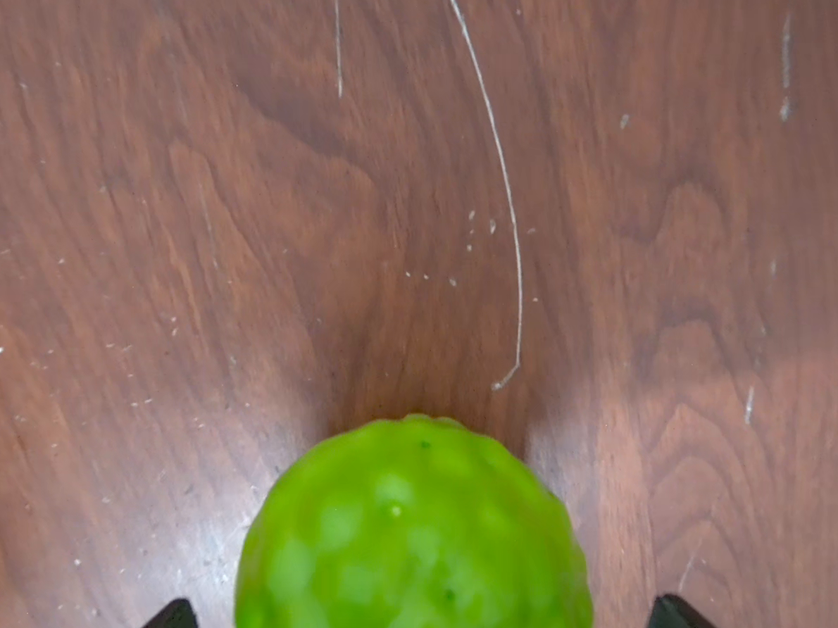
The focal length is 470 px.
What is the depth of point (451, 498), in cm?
9.0
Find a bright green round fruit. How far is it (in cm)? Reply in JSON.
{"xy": [415, 600], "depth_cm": 8.0}
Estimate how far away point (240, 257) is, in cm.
12.0
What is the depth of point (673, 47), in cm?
10.9
